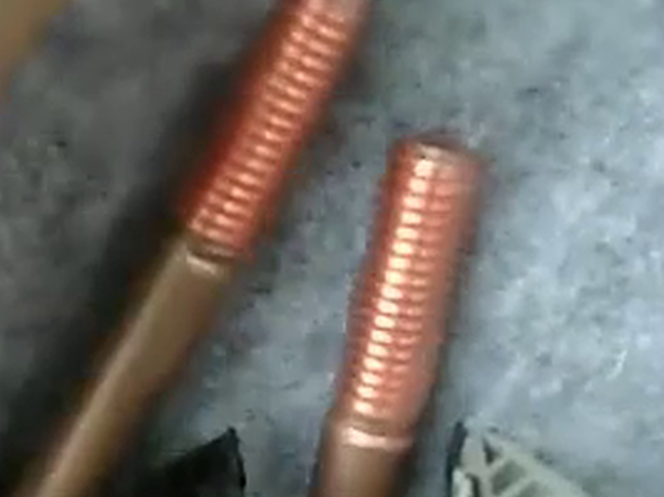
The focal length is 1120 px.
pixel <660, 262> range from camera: 11 cm
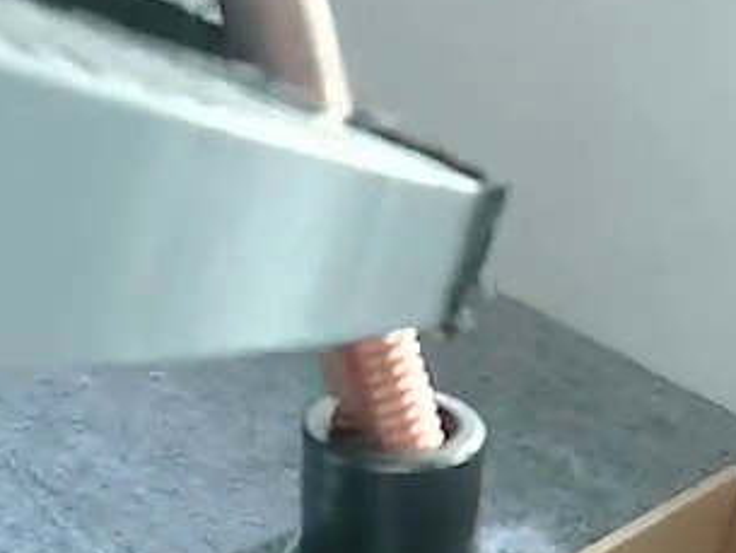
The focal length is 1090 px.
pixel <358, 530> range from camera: 10 cm
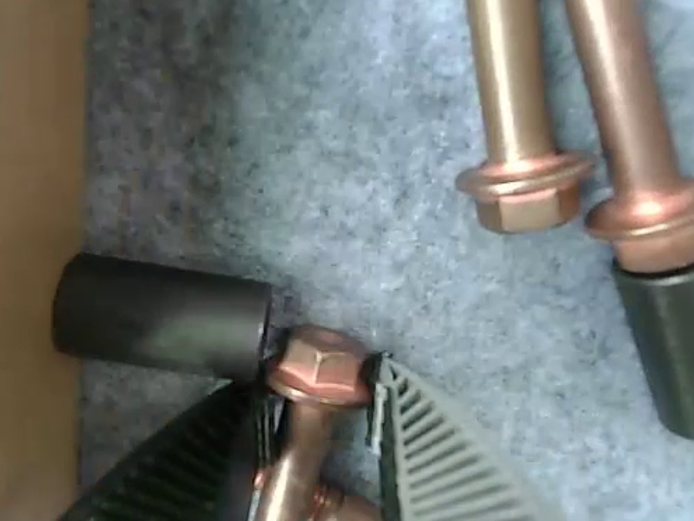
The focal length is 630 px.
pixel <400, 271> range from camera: 12 cm
